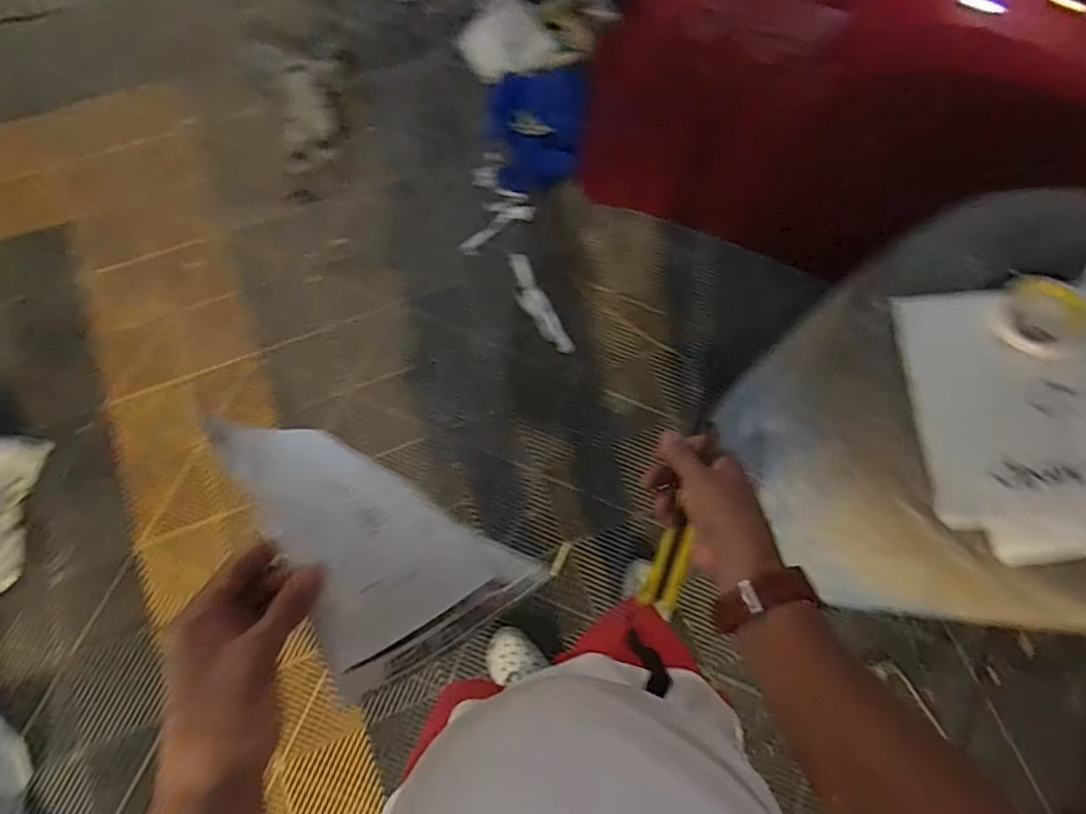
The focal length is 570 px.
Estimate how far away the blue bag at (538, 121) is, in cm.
169.4
